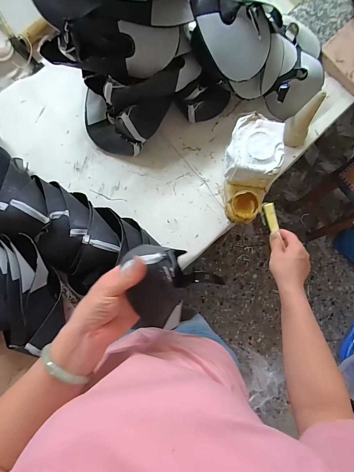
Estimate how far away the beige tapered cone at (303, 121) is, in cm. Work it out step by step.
Edges: (320, 91), (292, 147)
Physical span ≈ 14.8 cm
Span in the image = sqrt((320 - 292)^2 + (147 - 91)^2) = 63 px
Focal length ≈ 260 px
Depth = focal length * physical span / span in the image = 260 * 14.8 / 63 = 61.1 cm
